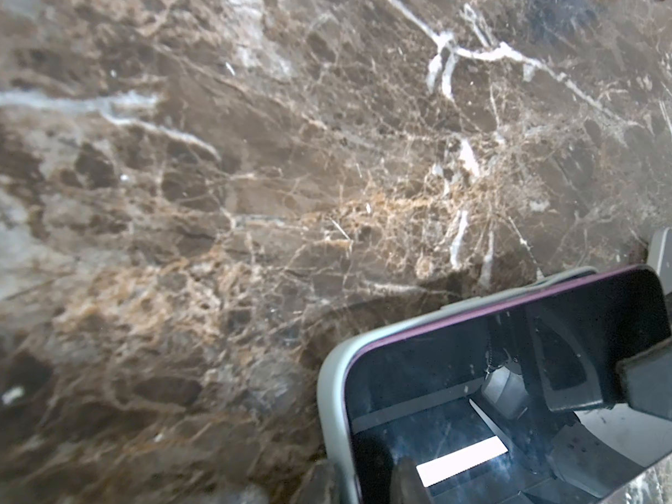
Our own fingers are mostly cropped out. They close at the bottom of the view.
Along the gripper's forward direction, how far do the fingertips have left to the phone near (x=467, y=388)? 2.4 centimetres
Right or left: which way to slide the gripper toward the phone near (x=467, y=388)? right
